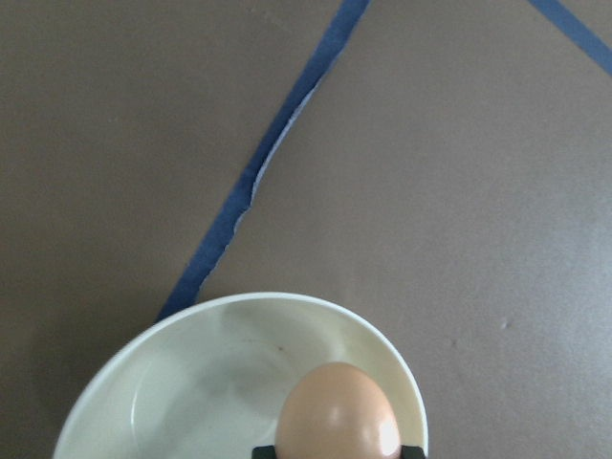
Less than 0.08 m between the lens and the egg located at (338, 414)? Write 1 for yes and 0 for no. 0
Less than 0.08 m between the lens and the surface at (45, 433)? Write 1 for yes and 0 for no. 0
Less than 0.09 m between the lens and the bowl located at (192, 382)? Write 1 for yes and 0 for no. 0
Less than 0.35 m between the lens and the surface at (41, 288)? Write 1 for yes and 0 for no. 1
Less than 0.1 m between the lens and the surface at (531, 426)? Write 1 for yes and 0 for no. 0
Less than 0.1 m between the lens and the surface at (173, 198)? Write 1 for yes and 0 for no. 0
